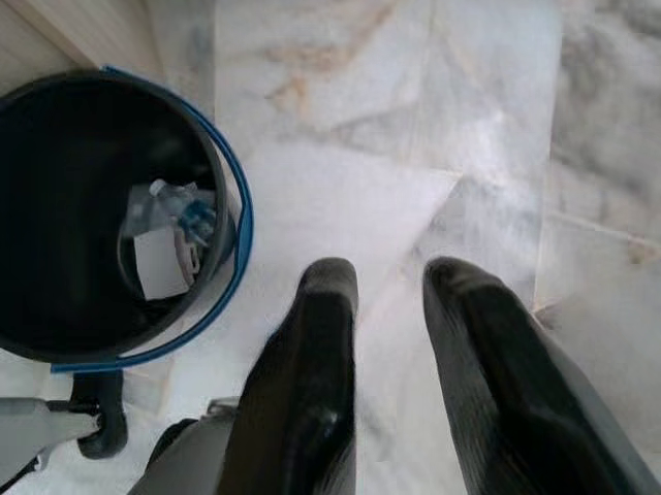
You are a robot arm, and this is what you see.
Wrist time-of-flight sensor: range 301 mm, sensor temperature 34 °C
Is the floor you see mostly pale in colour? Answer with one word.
Yes
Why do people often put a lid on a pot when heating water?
A lid keeps heat and steam in, so the water boils sooner.
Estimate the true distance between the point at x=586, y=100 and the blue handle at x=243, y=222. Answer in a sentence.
The blue handle at x=243, y=222 lies at a distance from the point at x=586, y=100 of about 60.1 cm.
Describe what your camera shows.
Two dark gripper fingers point over a pale marble-patterned floor, beside a black bucket with a blue rim or handle and some discarded items inside.
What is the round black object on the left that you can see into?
A bucket
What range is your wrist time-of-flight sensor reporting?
301 mm
